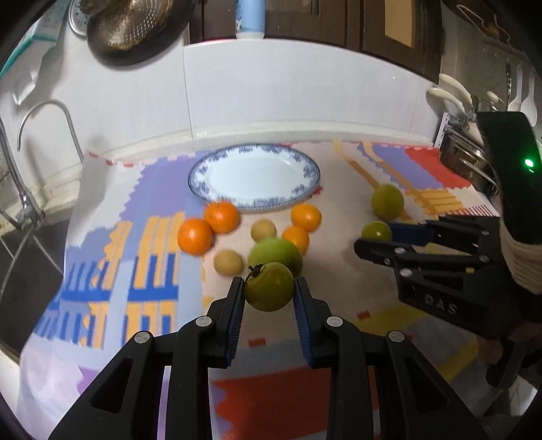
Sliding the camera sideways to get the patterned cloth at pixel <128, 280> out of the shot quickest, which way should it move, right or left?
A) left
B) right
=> B
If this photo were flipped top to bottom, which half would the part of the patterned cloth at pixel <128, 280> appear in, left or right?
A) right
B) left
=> B
